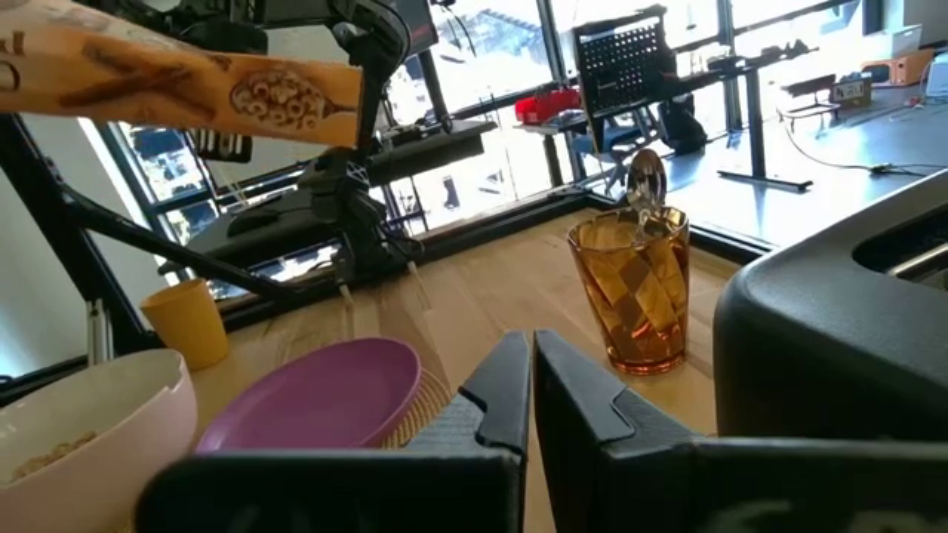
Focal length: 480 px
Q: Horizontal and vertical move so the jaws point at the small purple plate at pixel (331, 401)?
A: Left: 6.1in / down: 8.6in
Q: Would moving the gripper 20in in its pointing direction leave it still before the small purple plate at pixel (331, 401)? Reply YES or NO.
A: NO
